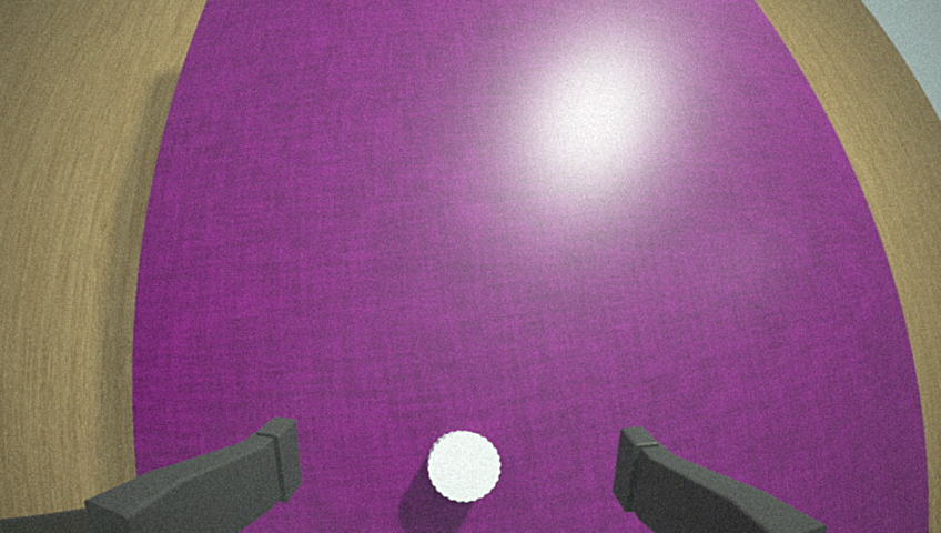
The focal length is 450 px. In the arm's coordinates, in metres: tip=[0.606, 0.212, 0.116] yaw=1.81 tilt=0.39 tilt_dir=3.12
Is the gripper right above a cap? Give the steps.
Cap: at (463, 465)
Where the gripper would land: (442, 448)
Offset right in the image ≈ 0.012 m
Offset up in the image ≈ -0.010 m
Image right, in the arm's axes = (cos(yaw), sin(yaw)) = (cos(1.81), sin(1.81)) = (-0.237, 0.972)
Image up, in the arm's axes = (-sin(yaw), cos(yaw)) = (-0.972, -0.237)
Move = offset right * image right + offset up * image up = 0.012 * (-0.237, 0.972) + (-0.010) * (-0.972, -0.237) = (0.007, 0.014) m
New position = tip + move = (0.606, 0.212) + (0.007, 0.014) = (0.613, 0.226) m
Length of the move = sqrt(0.007^2 + 0.014^2) = 0.016 m
Lined up (within 0.02 m)? 0.016 < 0.02, so yes
